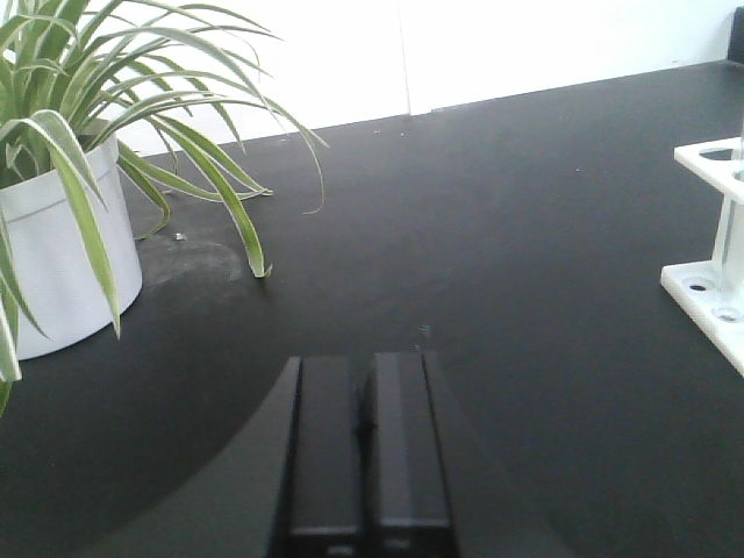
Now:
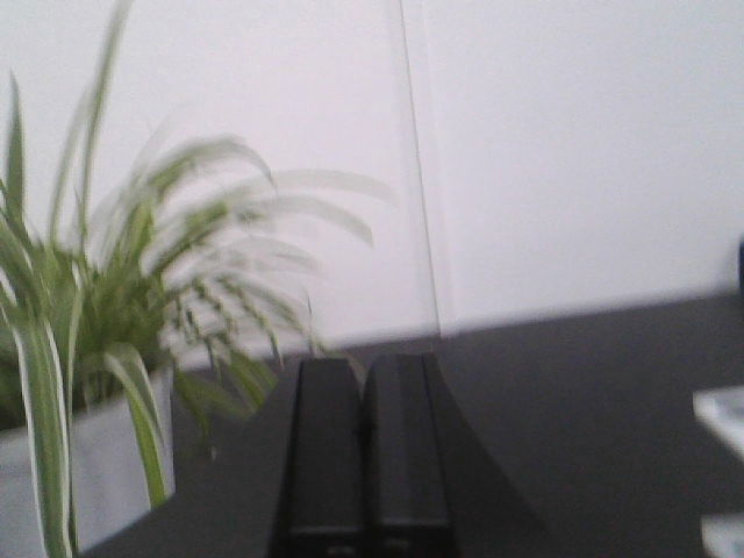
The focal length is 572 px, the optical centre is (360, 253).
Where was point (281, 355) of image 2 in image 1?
[242, 137]
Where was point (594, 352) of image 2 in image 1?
[569, 123]
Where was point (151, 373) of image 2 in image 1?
[85, 141]
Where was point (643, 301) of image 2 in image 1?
[625, 70]
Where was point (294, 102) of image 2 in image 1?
out of view
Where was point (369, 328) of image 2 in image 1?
[334, 106]
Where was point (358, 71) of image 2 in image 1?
out of view
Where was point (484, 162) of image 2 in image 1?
out of view
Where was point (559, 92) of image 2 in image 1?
out of view
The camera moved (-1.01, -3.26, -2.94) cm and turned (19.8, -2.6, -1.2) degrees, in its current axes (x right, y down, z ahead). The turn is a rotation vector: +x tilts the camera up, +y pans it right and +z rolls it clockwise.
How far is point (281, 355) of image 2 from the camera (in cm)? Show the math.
In image 1: (242, 137)
Lens distortion: small
With the camera's turn undone = (242, 137) rotated by (-19.8, 2.6, 1.2) degrees = (270, 335)
Parallax in y = 335 − 355 = -20 px
Pixels from centre = 335 − 253 = 82 px
Depth = (focal length × move down − pixels from centre × move ahead) ÷ parallax = (572 × (-3.26) − 82 × (-2.94)) ÷ (-20) = (-1864.72 − (-241.08)) ÷ (-20) = -1623.64 ÷ (-20) = 81.2 cm
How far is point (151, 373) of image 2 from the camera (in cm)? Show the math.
In image 1: (85, 141)
Lens distortion: small
With the camera's turn undone = (85, 141) rotated by (-19.8, 2.6, 1.2) degrees = (119, 336)
Parallax in y = 336 − 373 = -37 px
Pixels from centre = 336 − 253 = 83 px
Depth = (focal length × move down − pixels from centre × move ahead) ÷ parallax = (572 × (-3.26) − 83 × (-2.94)) ÷ (-37) = (-1864.72 − (-244.02)) ÷ (-37) = -1620.7 ÷ (-37) = 43.8 cm
